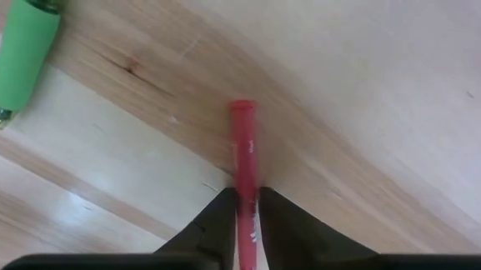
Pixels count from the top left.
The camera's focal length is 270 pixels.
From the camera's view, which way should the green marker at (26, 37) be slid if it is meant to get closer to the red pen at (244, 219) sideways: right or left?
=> right
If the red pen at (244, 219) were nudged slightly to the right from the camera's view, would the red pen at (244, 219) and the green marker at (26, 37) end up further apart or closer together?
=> further apart
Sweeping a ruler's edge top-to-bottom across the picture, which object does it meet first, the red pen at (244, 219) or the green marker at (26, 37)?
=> the green marker
